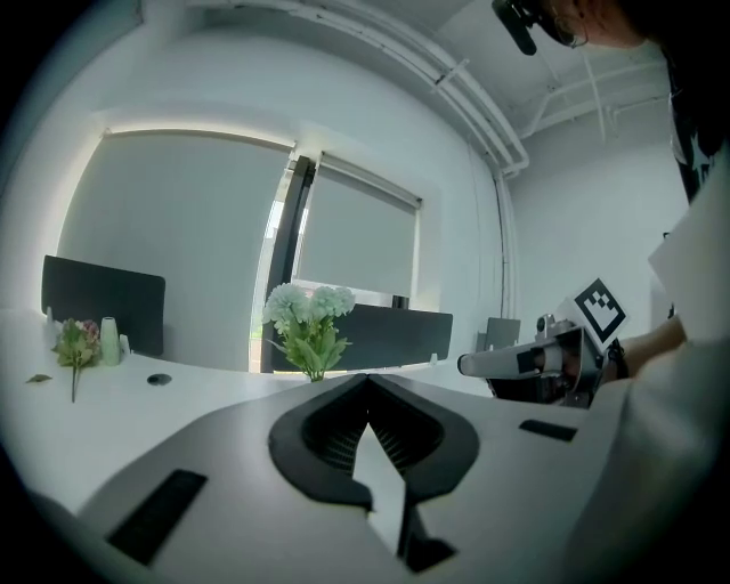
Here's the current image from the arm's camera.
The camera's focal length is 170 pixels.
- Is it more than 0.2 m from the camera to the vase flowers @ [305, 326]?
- Yes.
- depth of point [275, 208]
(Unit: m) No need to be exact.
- It's roughly 0.72 m from the lens.
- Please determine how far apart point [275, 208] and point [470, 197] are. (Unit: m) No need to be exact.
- About 1.39 m.
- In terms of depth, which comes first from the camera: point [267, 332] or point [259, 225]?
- The nearer one is point [259, 225].
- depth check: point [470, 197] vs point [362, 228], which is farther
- Point [470, 197] sits farther back.
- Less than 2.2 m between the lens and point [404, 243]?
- Yes.
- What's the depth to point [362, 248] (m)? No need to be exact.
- It's roughly 0.89 m from the lens.
